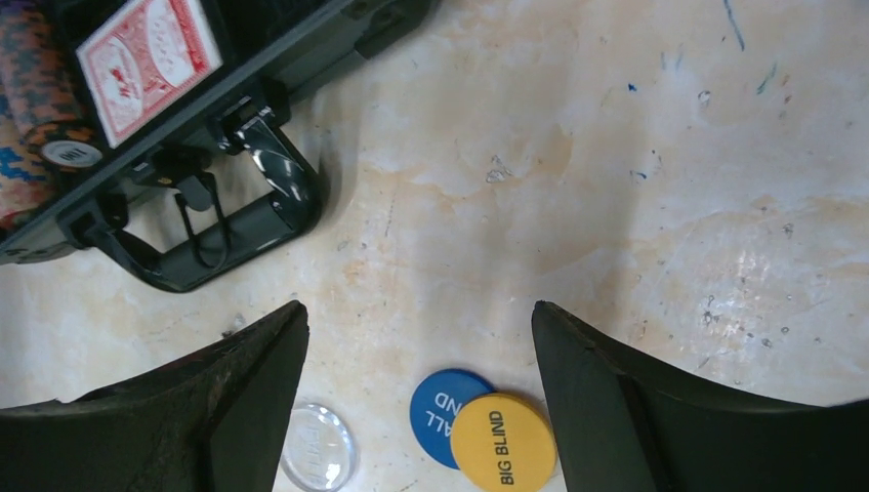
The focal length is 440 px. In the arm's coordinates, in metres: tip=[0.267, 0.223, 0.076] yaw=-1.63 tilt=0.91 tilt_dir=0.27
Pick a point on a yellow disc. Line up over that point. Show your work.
Yellow disc: at (502, 441)
Spot straight below the gripper: (474, 290)
Error right in the image ~ 0.014 m
Error up in the image ~ -0.066 m
Image right, in the arm's axes = (cos(yaw), sin(yaw)) = (cos(-1.63), sin(-1.63)) = (-0.059, -0.998)
Image up, in the arm's axes = (-sin(yaw), cos(yaw)) = (0.998, -0.059)
Move = error right * image right + error up * image up = 0.014 * (-0.059, -0.998) + (-0.066) * (0.998, -0.059) = (-0.067, -0.010) m
Target = tip + move = (0.267, 0.223) + (-0.067, -0.010) = (0.200, 0.213) m
Distance to move = sqrt((-0.067)**2 + (-0.010)**2) = 0.068 m
Lined up before moving (within 0.02 m)? 0.068 >= 0.02, so no
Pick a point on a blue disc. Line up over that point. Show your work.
Blue disc: at (448, 390)
Spot straight below the gripper: (474, 290)
Error right in the image ~ -0.012 m
Error up in the image ~ -0.048 m
Image right, in the arm's axes = (cos(yaw), sin(yaw)) = (cos(-1.63), sin(-1.63)) = (-0.059, -0.998)
Image up, in the arm's axes = (-sin(yaw), cos(yaw)) = (0.998, -0.059)
Move = error right * image right + error up * image up = -0.012 * (-0.059, -0.998) + (-0.048) * (0.998, -0.059) = (-0.047, 0.015) m
Target = tip + move = (0.267, 0.223) + (-0.047, 0.015) = (0.220, 0.238) m
Distance to move = sqrt((-0.047)**2 + 0.015**2) = 0.049 m
Lined up before moving (within 0.02 m)? 0.049 >= 0.02, so no
